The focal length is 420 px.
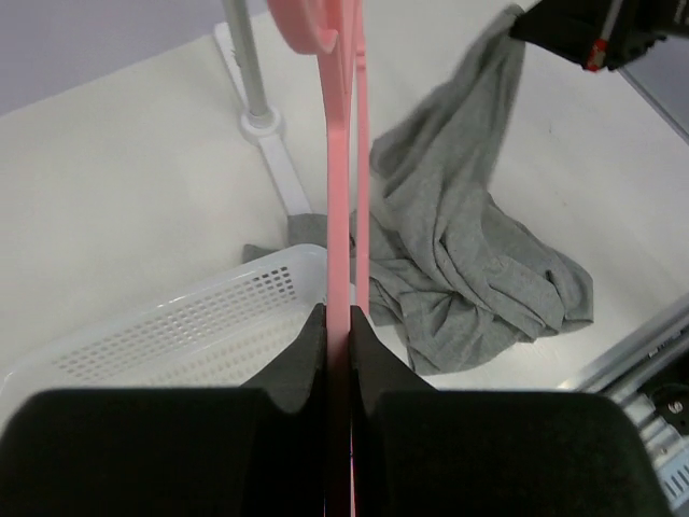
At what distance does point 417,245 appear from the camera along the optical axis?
1.653 feet

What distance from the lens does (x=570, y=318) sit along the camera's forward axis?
0.51m

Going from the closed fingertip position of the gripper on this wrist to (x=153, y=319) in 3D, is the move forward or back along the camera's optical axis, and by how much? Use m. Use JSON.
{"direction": "forward", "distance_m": 0.265}

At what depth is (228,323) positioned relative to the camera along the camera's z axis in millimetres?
486

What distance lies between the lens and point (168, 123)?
0.59 metres

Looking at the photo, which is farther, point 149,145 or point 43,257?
point 149,145

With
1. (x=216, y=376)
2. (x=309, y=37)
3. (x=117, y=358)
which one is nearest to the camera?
(x=309, y=37)

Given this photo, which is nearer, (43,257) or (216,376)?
(216,376)

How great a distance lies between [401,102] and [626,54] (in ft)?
1.27

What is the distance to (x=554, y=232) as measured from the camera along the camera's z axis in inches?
22.61

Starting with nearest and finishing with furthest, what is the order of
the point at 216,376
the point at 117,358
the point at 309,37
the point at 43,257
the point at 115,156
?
the point at 309,37, the point at 117,358, the point at 216,376, the point at 43,257, the point at 115,156

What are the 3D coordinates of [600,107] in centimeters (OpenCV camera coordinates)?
(39.7, -24.2, 64.8)

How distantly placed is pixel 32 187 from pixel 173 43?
0.29 metres

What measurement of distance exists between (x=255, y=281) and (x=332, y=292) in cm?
33.4

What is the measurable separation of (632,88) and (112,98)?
80.1 centimetres

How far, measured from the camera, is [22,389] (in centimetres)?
38.9

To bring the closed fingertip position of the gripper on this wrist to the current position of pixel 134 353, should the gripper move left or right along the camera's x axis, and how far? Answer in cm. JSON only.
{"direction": "left", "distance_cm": 22.5}

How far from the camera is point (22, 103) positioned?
58.4 cm

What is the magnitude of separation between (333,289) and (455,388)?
50mm

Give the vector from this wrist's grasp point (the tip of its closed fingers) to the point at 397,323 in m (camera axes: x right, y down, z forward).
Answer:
(0.064, 0.055, 0.360)

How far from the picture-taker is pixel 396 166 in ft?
1.81

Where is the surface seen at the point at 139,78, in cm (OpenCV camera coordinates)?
(-30.6, -27.3, 61.6)

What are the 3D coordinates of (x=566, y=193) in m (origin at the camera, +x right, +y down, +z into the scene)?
(0.315, -0.099, 0.595)

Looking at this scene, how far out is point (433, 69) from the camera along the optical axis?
652mm

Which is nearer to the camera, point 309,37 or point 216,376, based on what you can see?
point 309,37

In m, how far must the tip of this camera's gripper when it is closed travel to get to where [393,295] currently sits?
0.34

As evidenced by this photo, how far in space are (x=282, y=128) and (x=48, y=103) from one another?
1.108ft
